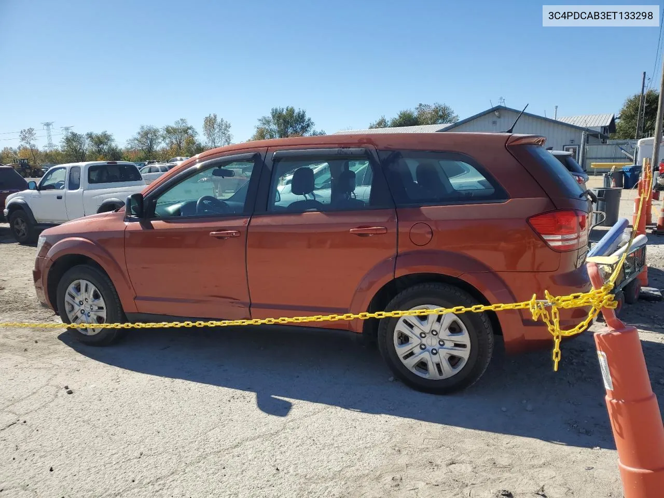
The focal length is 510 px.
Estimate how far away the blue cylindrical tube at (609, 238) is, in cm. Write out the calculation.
Edge pixels: (588, 257), (627, 218)
True size ≈ 35.2 cm
Apparent size = √((627 - 588)² + (257 - 218)²) = 55 px
Depth = focal length × true size / apparent size = 510 × 35.2 / 55 = 326.4 cm
